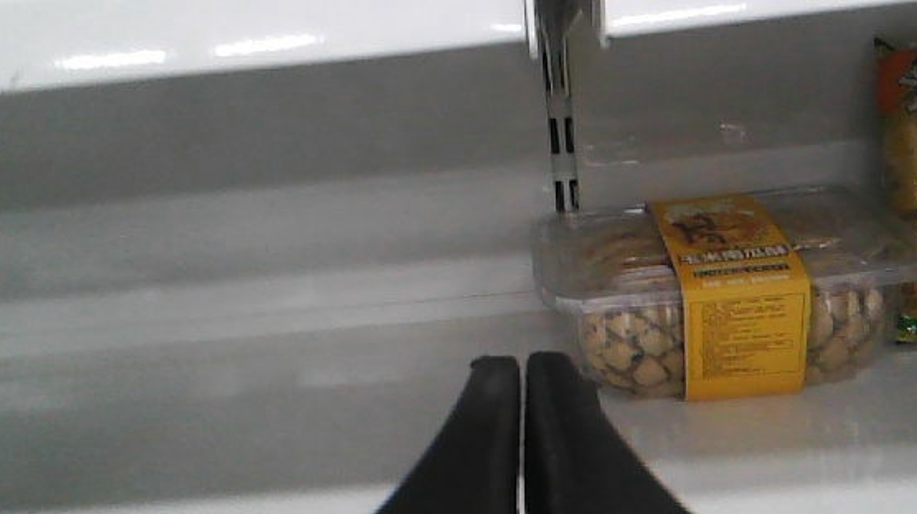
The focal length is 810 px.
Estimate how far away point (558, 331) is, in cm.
63.4
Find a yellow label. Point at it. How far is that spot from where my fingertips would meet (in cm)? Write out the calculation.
Where the fingertips would meet: at (517, 412), depth ≈ 12.0 cm
Yellow label: at (723, 295), depth ≈ 47.1 cm
Forward = object depth − fingertip depth = 47.1 − 12.0 = 35.1 cm
Right of the fingertips ≈ 11.9 cm
Down from the fingertips ≈ 2.0 cm
Total distance = √(forward² + right² + down²) = √(35.1² + 11.9² + 2.0²) = 37.1 cm
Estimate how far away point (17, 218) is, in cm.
66.2
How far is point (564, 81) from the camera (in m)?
0.603
